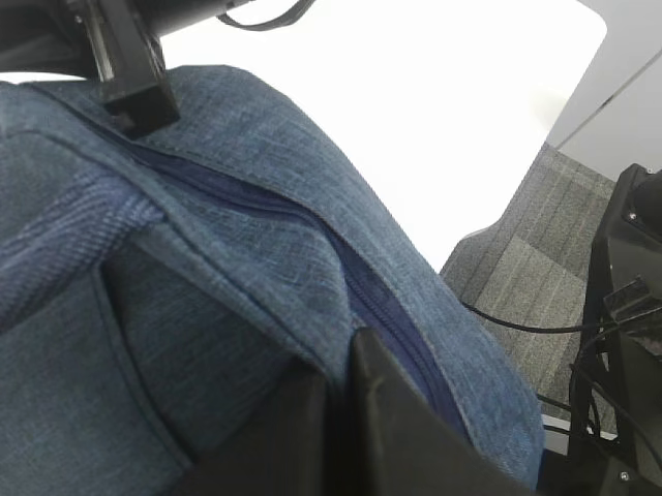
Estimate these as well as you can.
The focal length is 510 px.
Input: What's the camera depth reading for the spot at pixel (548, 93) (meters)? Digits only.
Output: 0.623
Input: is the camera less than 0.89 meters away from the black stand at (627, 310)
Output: yes
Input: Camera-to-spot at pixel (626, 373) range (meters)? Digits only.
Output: 0.523
